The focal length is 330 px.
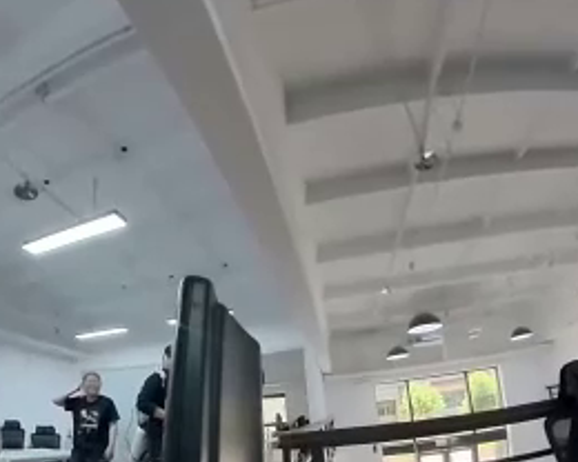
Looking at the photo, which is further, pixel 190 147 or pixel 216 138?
pixel 190 147

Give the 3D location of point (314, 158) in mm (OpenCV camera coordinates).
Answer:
(303, -846, 4112)

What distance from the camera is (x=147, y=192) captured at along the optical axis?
3.98 metres

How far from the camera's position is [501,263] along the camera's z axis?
641.6cm

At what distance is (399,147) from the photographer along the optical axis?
4.09 m

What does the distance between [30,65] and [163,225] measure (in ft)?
9.29

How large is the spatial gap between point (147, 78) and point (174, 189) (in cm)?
156.7

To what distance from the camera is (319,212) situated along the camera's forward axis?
4968mm

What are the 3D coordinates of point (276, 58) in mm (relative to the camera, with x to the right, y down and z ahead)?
(-66, -1440, 2839)

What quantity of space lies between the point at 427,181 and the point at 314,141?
1.64 meters

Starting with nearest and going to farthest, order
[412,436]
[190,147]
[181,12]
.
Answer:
[181,12]
[412,436]
[190,147]

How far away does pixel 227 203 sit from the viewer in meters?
4.49

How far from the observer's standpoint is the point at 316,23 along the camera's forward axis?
2.60 meters

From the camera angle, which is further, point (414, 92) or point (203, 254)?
point (203, 254)

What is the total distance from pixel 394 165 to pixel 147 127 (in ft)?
9.56

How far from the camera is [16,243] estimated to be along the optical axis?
4183 mm

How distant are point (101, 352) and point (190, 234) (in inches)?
150.12

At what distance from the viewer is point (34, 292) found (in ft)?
18.26

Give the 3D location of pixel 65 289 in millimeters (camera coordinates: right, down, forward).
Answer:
(-4449, 993, 5791)

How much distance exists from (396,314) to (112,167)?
231.09 inches

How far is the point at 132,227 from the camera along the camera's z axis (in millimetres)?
4537

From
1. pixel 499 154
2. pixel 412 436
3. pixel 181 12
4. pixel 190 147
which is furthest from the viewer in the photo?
pixel 499 154

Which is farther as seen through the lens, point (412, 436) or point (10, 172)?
point (10, 172)
